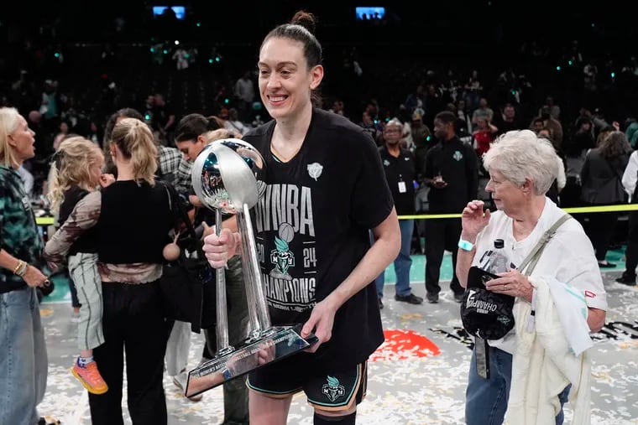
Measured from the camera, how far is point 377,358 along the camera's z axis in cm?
446

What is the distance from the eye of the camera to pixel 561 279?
2.16 metres

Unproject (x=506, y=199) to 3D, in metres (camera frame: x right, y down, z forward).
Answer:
(0.67, -0.05, 2.28)

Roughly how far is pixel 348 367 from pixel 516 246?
815 mm

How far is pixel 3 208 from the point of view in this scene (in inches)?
113

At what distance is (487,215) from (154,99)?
1078 centimetres

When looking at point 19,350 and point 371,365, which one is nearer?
point 19,350

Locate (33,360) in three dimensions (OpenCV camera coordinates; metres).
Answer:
(-1.39, 0.72, 3.09)

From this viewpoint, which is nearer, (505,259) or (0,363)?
(505,259)

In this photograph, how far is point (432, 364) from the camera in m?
4.34

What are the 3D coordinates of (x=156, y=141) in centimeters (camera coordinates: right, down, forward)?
(-104, -46, 407)

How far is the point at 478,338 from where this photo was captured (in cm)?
236

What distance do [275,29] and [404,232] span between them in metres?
4.32

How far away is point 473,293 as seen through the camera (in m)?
2.23

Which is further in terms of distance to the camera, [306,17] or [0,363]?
[0,363]

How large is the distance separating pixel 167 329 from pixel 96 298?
0.36 m

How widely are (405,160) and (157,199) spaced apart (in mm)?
3565

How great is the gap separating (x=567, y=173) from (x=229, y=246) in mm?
6879

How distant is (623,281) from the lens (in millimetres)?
6363

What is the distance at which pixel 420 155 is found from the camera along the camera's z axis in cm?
845

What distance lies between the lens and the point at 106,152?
12.0ft

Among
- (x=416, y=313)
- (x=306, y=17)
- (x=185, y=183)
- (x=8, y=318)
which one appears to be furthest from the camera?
(x=416, y=313)

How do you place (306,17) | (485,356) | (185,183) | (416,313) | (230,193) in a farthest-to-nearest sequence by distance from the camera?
(416,313) → (185,183) → (485,356) → (306,17) → (230,193)
